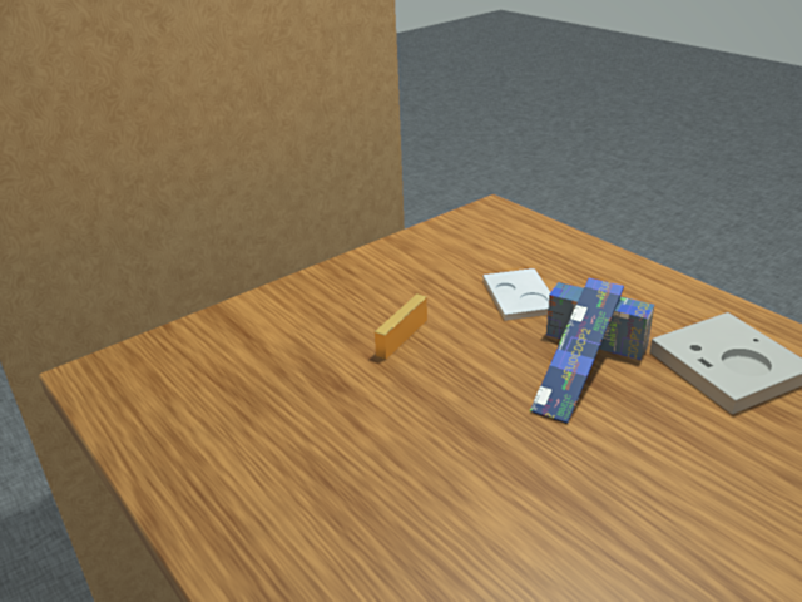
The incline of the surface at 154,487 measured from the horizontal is 0 deg.
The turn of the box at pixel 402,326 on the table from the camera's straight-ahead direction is 33 deg.
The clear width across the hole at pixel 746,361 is 50 millimeters.
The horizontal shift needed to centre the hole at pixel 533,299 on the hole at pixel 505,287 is 44 millimeters.
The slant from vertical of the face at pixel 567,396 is 68 deg.
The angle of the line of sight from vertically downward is 58 deg.
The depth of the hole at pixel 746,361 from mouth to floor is 9 millimeters.
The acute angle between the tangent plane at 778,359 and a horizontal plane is 0 deg.
